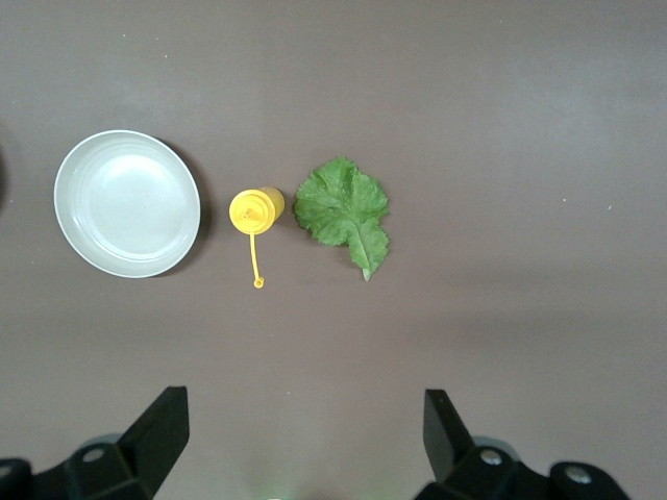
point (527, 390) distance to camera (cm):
61.0
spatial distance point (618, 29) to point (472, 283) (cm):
37.5
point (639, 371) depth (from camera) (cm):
60.2
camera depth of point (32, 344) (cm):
60.7
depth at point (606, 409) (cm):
61.5
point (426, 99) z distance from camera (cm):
53.1
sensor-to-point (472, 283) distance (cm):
57.9
